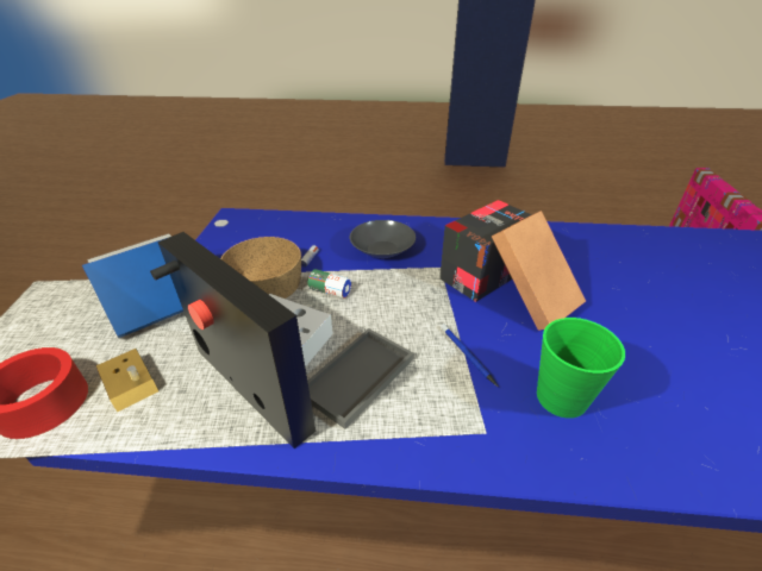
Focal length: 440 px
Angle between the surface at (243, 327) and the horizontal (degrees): 90
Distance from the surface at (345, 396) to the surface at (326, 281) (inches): 8
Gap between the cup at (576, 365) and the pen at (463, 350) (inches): 2
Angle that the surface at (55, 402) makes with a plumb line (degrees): 0
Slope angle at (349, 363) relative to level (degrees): 1
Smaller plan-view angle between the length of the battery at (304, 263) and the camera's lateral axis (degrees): 73
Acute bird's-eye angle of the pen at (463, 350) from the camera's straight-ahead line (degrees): 27
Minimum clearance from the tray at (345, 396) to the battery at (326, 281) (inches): 3
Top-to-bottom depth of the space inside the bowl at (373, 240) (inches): 1
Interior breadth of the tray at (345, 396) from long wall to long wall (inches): 3
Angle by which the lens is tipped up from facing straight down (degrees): 52
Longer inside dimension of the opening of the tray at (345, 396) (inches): 5
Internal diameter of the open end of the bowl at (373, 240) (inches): 4
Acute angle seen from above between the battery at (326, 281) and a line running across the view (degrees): 24
